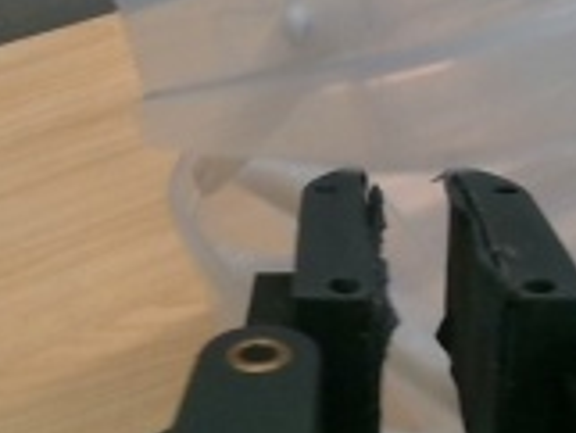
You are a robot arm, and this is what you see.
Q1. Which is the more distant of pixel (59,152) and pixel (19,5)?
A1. In terms of distance to the camera, between pixel (59,152) and pixel (19,5) the larger belongs to pixel (19,5).

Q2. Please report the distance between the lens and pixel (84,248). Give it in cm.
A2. The distance from the camera to pixel (84,248) is 34.5 centimetres.

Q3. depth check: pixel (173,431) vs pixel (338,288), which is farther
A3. Comparing pixel (338,288) and pixel (173,431), the more distant object is pixel (338,288).

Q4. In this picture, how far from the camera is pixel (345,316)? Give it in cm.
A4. Pixel (345,316) appears at a camera distance of 7.9 centimetres.

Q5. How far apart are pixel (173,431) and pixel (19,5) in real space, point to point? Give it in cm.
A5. Pixel (19,5) lies at a distance from pixel (173,431) of about 183.0 centimetres.

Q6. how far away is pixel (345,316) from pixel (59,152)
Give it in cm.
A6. Measured point to point, pixel (59,152) and pixel (345,316) are 34.1 centimetres apart.

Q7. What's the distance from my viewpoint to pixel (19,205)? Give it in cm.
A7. Measured from the camera, pixel (19,205) is 36.8 centimetres away.

